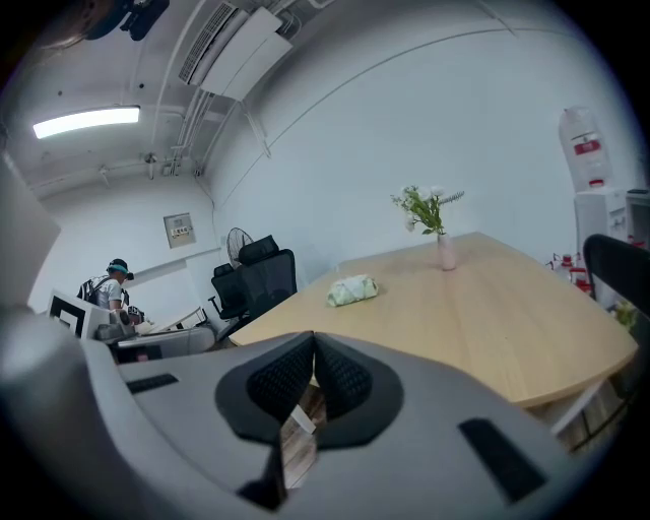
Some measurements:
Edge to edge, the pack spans 0.082 m.
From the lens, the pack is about 0.470 m away.
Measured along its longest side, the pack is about 0.162 m.
